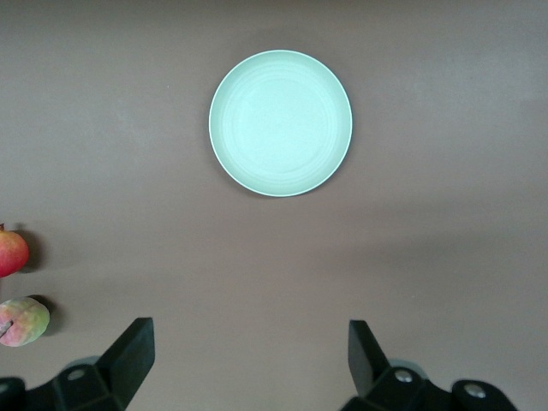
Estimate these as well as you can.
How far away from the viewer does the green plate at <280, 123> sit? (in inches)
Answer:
around 21.4 inches
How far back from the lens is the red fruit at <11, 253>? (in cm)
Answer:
around 52.5 centimetres
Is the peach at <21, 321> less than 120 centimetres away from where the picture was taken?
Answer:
yep
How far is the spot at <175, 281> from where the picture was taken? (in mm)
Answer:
around 588 millimetres
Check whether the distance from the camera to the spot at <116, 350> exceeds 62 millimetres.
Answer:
yep
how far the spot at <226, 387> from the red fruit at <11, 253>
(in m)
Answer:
around 0.434 metres
